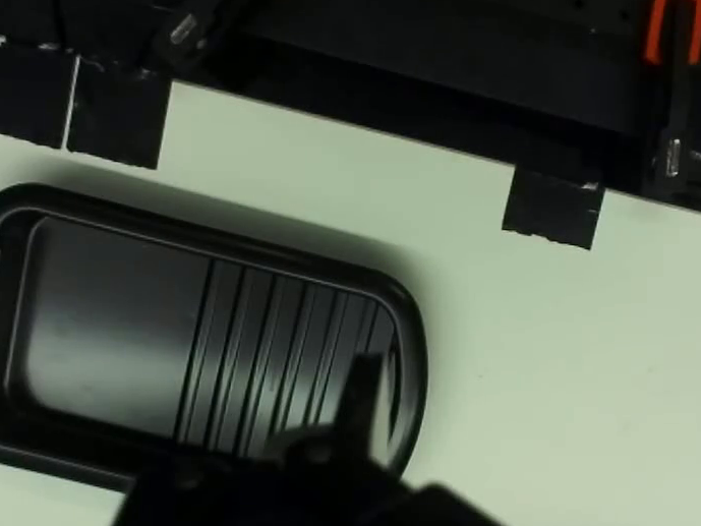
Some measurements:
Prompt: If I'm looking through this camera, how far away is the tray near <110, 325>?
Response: The camera's distance to the tray near <110, 325> comes out to 43.6 cm.

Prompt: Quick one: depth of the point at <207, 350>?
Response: Along the camera's viewing axis, the point at <207, 350> is 43.0 cm out.

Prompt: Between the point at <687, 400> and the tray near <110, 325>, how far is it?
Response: As the crow flies, the tray near <110, 325> to the point at <687, 400> is 32.6 cm.

